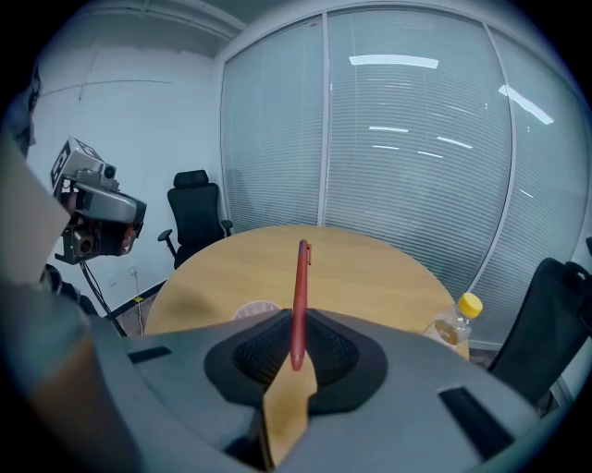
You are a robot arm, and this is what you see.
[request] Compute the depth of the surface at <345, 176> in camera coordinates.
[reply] roughly 75.9 centimeters
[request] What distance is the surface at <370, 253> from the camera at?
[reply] roughly 57.5 centimeters
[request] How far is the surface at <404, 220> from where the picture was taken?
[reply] roughly 66.6 centimeters
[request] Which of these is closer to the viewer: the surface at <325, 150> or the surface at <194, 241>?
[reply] the surface at <325, 150>
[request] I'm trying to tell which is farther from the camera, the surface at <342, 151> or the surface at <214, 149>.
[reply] the surface at <214, 149>
